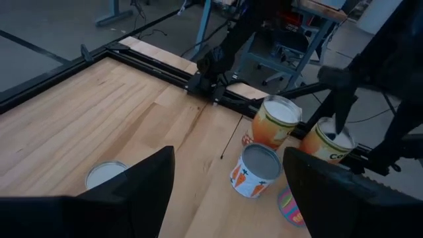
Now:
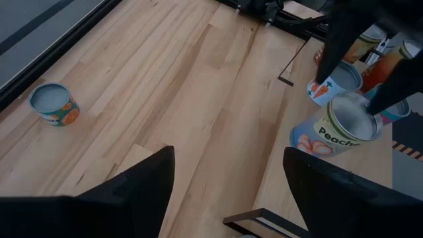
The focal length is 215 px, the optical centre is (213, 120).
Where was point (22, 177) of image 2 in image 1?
out of view
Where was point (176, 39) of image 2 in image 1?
[114, 116]
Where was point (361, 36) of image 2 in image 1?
[275, 118]
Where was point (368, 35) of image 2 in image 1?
[281, 119]
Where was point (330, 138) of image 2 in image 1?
out of view
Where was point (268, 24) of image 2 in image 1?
[215, 103]
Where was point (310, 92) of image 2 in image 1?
[232, 179]
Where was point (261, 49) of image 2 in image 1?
[205, 127]
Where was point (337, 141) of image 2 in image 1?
out of view
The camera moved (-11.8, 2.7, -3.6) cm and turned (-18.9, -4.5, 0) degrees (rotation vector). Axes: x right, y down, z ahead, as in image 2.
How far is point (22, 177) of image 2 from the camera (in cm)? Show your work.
In image 1: out of view, so can't triangulate
Depth by eye ≈ 37.1 cm
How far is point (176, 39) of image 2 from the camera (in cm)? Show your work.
In image 1: (114, 116)
Lens distortion: small
With the camera's turn undone = (114, 116) rotated by (18.9, 4.5, 0) degrees = (128, 43)
Shift in x = 128 - 176 = -48 px
Pixels from centre = 128 - 213 = -85 px
Depth = (focal length * move right - pixels from centre * move ahead) / shift = (215 * (-11.8) - (-85) * (-3.6)) / (-48) = (-2537 - 306) / (-48) = -2843 / (-48) = 59.2 cm
